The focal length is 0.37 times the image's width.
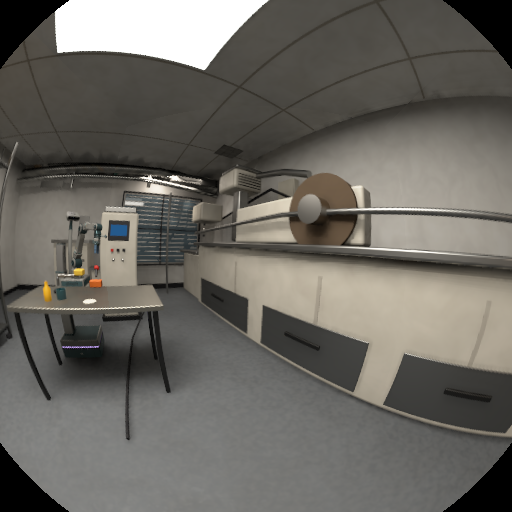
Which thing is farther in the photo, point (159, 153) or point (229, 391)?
point (159, 153)

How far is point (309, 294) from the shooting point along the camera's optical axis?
5.534ft

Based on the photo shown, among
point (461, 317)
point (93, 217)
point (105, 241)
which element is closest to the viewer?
point (461, 317)

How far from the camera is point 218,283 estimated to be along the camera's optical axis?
3.17 meters

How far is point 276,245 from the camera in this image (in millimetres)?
1902

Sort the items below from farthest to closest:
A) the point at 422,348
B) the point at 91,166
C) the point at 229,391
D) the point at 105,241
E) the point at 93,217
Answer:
the point at 93,217
the point at 91,166
the point at 105,241
the point at 229,391
the point at 422,348

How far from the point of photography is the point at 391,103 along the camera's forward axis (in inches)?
61.38

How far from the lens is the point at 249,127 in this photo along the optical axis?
285.0 centimetres

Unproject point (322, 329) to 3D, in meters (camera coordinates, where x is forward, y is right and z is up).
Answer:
(1.532, 0.587, -0.649)

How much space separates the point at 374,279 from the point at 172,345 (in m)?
2.32

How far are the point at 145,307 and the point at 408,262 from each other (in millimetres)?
1812

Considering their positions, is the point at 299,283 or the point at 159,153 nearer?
the point at 299,283

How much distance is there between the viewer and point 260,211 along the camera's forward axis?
2221 millimetres

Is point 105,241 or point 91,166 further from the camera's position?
point 91,166

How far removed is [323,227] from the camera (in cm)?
149.3

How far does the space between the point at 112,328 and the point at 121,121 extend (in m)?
3.42

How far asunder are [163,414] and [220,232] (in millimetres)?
4953

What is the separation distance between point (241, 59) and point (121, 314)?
394.1cm

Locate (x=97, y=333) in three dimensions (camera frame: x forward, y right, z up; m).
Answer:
(1.510, -1.796, -0.878)

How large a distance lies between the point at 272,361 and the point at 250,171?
298.7cm

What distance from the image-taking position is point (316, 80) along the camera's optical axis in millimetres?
1566

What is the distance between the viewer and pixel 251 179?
10.344 feet

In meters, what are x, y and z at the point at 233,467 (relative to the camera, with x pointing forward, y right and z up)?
(0.617, -0.133, -1.247)
